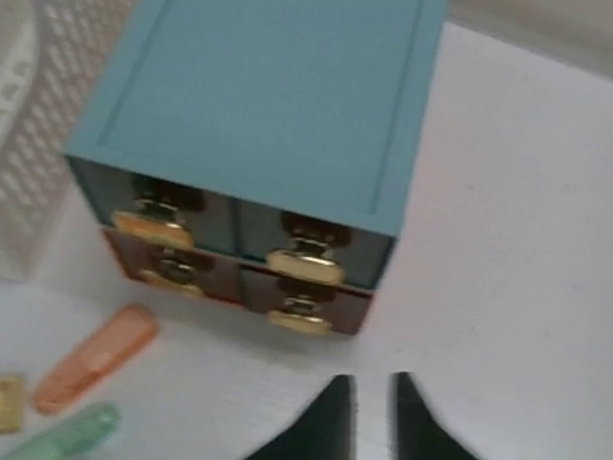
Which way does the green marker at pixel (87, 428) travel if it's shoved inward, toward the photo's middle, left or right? right
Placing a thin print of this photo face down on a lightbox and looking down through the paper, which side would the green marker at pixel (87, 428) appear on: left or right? right
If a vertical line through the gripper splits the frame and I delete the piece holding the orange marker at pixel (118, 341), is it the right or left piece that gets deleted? left
